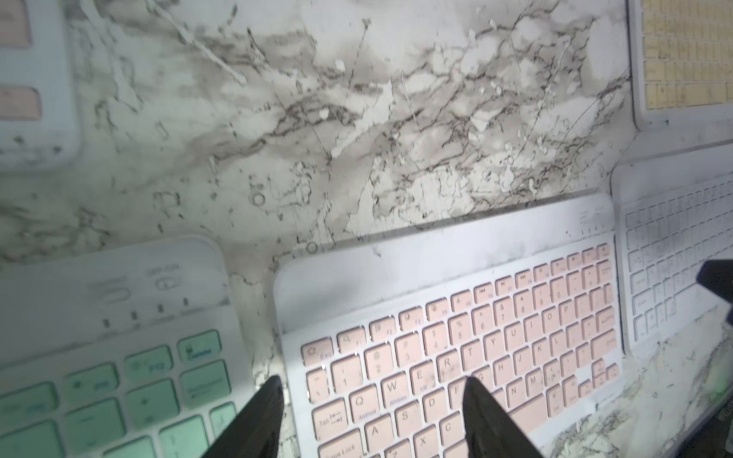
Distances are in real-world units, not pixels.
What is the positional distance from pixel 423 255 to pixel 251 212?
8.7cm

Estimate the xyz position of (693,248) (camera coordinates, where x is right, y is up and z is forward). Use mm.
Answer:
(309, -17, 275)

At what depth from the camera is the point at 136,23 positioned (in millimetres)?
103

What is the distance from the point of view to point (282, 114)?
0.124m

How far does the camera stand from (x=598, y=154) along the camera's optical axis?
0.215m

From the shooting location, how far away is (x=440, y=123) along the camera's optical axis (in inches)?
6.20

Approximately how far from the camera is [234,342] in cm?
11.9

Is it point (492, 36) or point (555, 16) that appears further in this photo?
point (555, 16)

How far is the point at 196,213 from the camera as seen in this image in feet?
0.370

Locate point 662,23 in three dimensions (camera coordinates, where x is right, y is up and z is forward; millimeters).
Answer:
(243, 159, 236)

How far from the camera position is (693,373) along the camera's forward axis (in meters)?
0.283

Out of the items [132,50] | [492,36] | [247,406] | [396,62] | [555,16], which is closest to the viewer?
[247,406]

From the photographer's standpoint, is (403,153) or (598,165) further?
(598,165)

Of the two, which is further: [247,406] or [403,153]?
[403,153]

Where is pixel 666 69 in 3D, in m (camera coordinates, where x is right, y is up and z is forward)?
(0.252, 0.126, 0.242)

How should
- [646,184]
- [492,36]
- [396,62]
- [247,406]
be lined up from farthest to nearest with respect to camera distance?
[646,184], [492,36], [396,62], [247,406]

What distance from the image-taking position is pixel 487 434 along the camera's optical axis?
2.58 inches

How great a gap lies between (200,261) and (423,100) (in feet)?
0.421

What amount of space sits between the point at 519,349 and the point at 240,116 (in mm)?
202

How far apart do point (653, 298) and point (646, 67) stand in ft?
0.588

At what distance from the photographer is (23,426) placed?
0.303ft

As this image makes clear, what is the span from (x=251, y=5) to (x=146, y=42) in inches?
1.66

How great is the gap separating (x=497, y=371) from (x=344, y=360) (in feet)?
0.334
